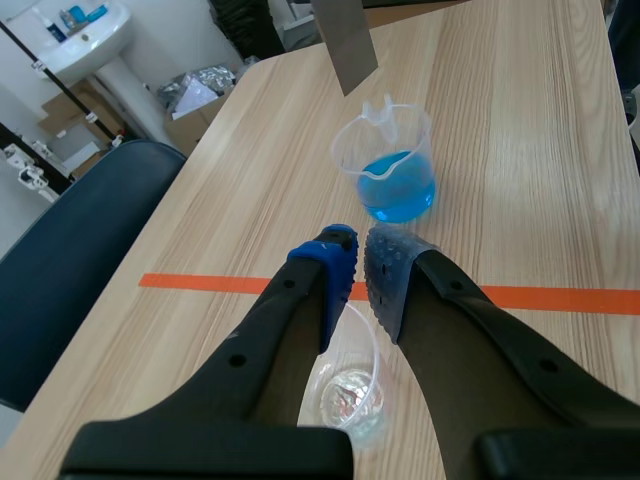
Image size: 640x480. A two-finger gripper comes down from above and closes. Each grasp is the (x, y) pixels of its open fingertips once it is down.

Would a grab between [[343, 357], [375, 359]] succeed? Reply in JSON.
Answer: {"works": false, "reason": "finger_hits_object"}

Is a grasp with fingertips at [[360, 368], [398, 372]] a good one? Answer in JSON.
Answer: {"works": true}

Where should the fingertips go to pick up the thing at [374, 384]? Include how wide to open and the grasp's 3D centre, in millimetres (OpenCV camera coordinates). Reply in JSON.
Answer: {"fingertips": [[362, 373], [395, 377]], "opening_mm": 27, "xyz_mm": [43, 101, 308]}

